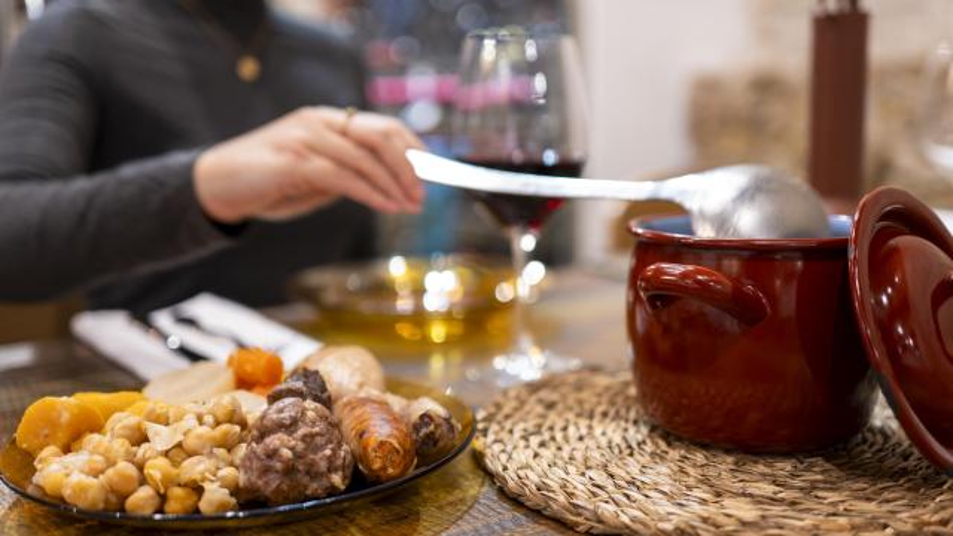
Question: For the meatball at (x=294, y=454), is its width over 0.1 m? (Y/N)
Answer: N.

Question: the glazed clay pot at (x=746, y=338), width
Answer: It's about 0.146 m across.

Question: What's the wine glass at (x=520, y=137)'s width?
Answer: I'd put it at 0.091 m.

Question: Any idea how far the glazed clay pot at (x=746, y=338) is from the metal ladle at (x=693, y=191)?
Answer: My estimate is 0.125 m.

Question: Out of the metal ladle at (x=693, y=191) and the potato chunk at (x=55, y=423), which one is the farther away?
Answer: The metal ladle is the more distant one.

